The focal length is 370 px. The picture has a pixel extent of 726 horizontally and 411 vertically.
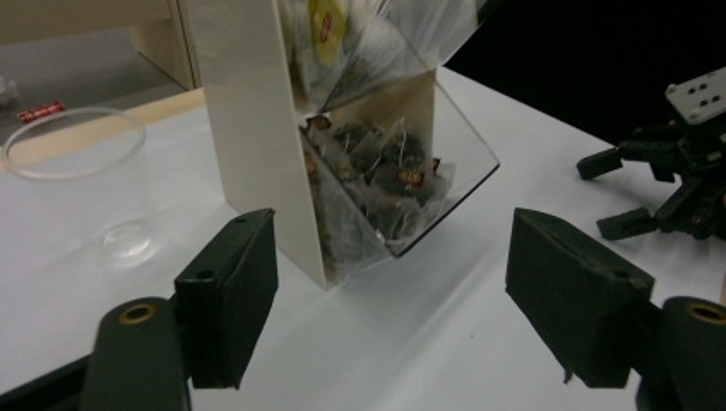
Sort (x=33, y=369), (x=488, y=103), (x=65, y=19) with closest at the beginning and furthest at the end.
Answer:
(x=33, y=369) < (x=488, y=103) < (x=65, y=19)

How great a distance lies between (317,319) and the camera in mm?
254

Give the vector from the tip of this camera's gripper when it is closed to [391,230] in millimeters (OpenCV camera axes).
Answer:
(7, 7, 103)

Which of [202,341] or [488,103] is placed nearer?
[202,341]

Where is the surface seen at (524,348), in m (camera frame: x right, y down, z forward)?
(0.112, 0.099, 0.257)

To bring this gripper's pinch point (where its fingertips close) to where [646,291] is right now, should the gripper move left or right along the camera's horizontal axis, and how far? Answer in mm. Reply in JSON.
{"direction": "right", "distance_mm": 40}

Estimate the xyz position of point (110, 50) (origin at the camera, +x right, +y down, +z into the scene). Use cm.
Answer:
(-128.3, -78.9, 187.0)

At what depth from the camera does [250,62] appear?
0.641 ft

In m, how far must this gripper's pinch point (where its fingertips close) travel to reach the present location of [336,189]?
0.105

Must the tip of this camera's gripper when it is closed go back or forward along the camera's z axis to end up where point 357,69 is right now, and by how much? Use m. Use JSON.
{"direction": "forward", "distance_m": 0.062}

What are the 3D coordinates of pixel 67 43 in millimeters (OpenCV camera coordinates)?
(-1497, -823, 1868)

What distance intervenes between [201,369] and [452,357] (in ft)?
0.689

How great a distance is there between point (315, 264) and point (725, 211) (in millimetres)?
340

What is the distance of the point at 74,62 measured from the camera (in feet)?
5.746

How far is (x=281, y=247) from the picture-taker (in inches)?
11.19

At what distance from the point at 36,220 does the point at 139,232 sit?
105 mm

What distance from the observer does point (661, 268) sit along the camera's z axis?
32.4 centimetres

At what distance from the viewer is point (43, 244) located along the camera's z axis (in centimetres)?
26.9

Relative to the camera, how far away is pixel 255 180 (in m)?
0.260

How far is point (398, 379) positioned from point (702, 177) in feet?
0.976

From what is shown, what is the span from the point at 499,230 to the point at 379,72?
203 mm

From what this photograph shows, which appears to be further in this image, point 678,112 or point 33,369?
point 678,112

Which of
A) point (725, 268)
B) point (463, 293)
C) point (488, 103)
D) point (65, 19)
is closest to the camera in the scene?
point (463, 293)

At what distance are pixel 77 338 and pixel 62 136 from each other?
12.6 centimetres

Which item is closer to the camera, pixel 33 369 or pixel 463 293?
pixel 33 369

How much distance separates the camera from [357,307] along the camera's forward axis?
0.867 ft

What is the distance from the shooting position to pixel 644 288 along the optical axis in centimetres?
6.4
